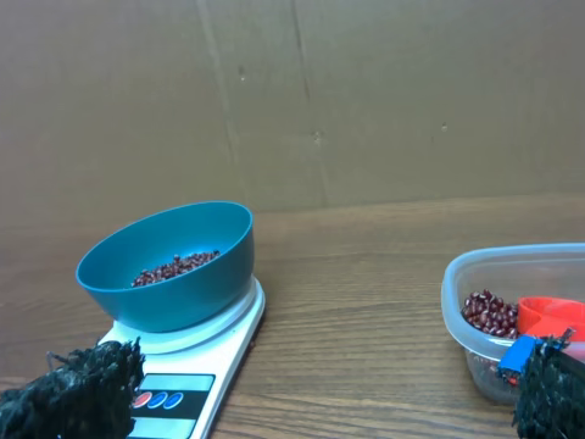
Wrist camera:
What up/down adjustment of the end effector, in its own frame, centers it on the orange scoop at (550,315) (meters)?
down by 0.103 meters
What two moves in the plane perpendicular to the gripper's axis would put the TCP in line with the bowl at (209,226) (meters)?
left by 0.147 meters; down by 0.127 meters
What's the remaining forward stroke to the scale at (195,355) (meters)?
~0.192 meters
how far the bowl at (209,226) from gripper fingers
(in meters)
~0.390 meters
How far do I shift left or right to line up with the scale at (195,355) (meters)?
left by 0.123 meters
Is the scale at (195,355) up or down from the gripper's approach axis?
down
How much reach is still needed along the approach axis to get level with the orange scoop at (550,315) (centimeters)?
~14.8 centimeters
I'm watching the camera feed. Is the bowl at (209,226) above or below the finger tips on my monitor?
above
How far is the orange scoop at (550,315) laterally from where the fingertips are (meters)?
right by 0.148 meters
